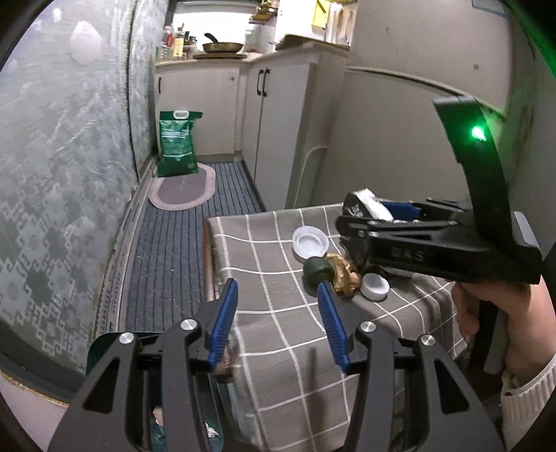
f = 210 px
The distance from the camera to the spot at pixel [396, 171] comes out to 331mm.
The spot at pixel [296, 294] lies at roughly 188mm from the camera.
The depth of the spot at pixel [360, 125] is 401mm.
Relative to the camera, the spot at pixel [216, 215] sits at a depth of 974mm.
